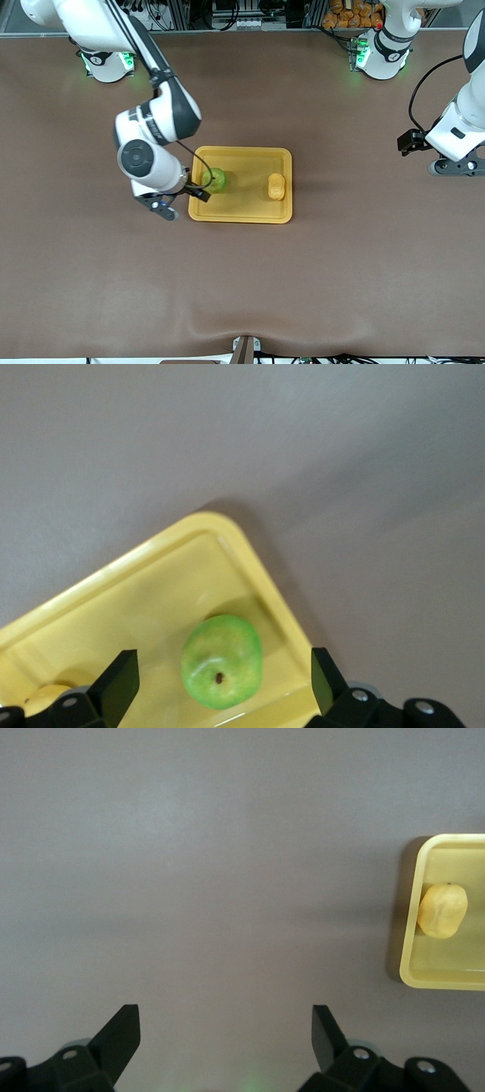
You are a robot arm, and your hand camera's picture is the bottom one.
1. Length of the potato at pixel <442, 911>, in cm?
It comes to about 8.7 cm.
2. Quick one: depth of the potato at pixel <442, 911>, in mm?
The camera is 444 mm from the potato at pixel <442, 911>.
